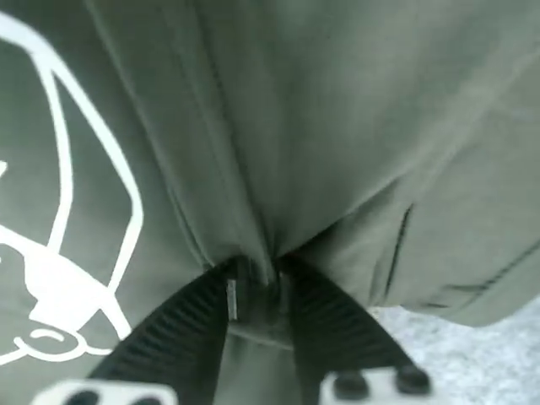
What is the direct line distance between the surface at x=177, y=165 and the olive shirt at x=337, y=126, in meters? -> They're about 0.045 meters apart.
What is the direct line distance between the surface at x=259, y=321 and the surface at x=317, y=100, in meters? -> They're about 0.075 meters apart.
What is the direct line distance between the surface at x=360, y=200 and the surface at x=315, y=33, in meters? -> They're about 0.047 meters apart.
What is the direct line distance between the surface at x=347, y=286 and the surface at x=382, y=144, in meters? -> They're about 0.047 meters apart.
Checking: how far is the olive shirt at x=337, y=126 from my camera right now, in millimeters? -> Its depth is about 101 millimeters.
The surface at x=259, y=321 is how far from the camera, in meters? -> Around 0.130 meters.
